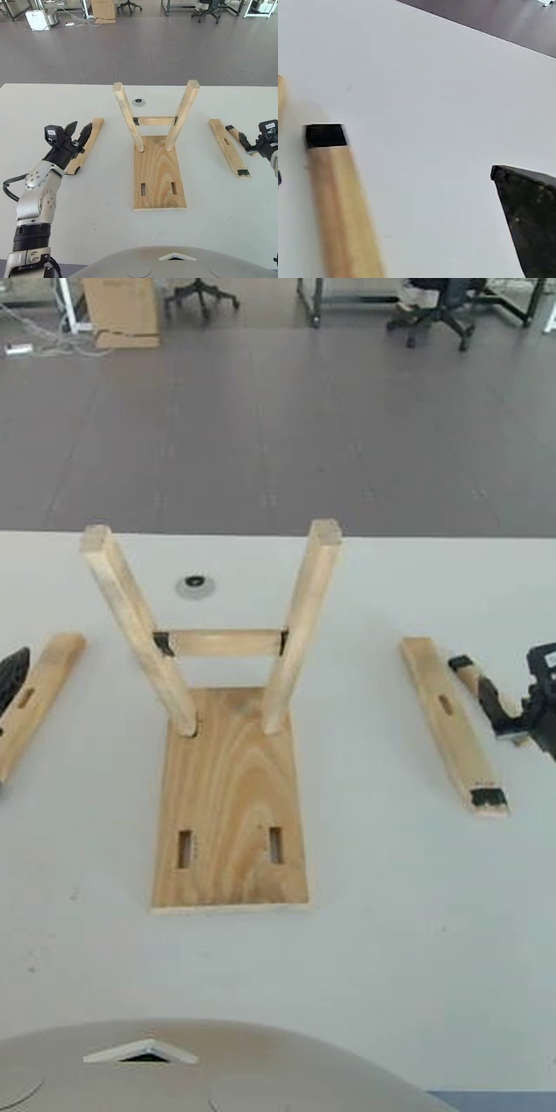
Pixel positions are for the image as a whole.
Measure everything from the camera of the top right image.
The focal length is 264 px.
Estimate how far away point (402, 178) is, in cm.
18.6
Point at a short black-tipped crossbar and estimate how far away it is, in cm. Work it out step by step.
Pixel: (345, 246)
Edge pixels: (321, 235), (371, 225)
Size in pixels = sqrt((371 - 321)**2 + (235 - 225)**2) = 51 px
Physical size ~ 2.7 cm
Depth = focal length * physical size / size in pixels = 264 * 2.7 / 51 = 14.0 cm
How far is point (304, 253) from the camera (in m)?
0.140
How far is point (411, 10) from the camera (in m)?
0.351
